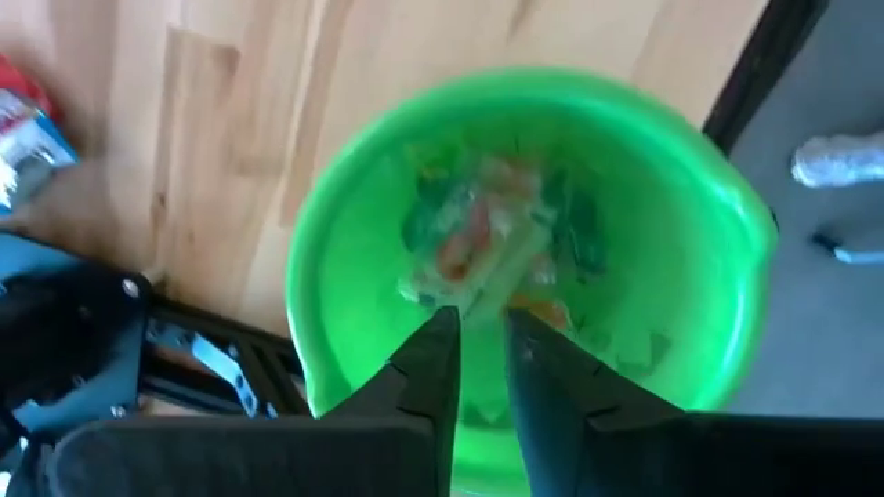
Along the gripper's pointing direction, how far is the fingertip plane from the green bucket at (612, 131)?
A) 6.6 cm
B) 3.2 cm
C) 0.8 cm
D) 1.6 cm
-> A) 6.6 cm
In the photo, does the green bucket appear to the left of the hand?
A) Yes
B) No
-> B) No
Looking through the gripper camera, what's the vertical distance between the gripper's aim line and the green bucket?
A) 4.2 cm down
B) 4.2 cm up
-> B) 4.2 cm up
